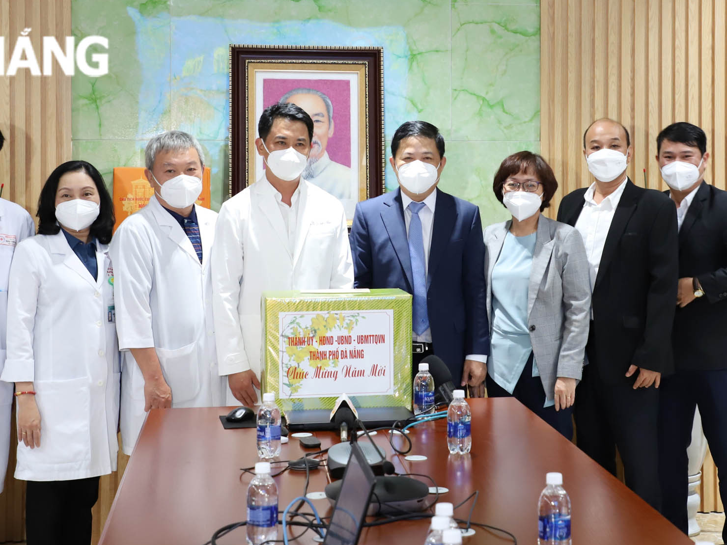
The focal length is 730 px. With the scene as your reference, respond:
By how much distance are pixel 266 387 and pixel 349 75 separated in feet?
7.75

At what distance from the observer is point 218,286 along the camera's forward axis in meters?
2.97

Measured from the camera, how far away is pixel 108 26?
3951 millimetres

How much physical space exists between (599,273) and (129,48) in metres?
2.70

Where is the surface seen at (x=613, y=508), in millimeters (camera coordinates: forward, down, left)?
(1515, 489, -518)

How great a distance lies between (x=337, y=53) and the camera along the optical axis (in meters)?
4.01

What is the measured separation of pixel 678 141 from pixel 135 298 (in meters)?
2.54

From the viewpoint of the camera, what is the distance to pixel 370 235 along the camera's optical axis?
3.19 m

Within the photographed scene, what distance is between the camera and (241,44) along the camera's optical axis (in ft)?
13.1

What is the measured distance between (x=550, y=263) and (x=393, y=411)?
1214 millimetres

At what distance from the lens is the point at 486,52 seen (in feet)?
13.6

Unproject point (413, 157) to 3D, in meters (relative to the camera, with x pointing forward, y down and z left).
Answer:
(3.17, -0.50, -0.22)

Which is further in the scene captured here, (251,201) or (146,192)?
(146,192)

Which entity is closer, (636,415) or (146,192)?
(636,415)

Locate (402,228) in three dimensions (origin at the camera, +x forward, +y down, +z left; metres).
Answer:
(3.14, -0.19, -0.17)

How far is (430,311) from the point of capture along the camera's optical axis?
3.09m

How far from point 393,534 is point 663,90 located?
356cm

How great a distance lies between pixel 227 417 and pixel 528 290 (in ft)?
4.75

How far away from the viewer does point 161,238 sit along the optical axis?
3.14 m

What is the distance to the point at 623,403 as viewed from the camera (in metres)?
3.12

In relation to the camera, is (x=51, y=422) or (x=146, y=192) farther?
(x=146, y=192)
